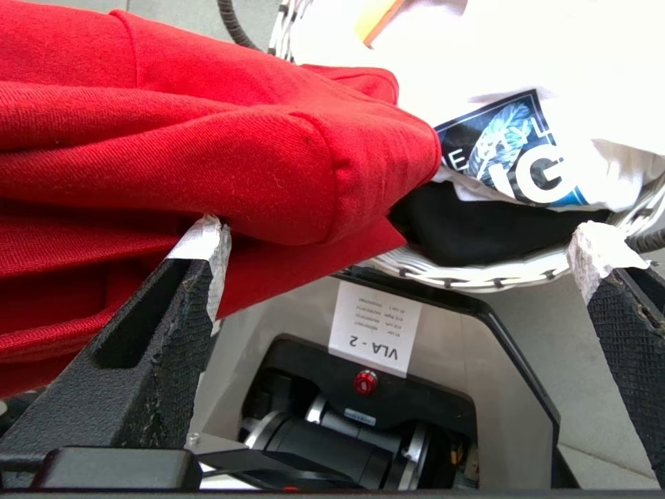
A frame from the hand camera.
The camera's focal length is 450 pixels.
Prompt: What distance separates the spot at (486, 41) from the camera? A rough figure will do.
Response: 14 in.

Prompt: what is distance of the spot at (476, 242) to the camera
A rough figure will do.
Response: 16 in.

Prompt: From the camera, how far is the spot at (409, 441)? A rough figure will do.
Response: 22 in.

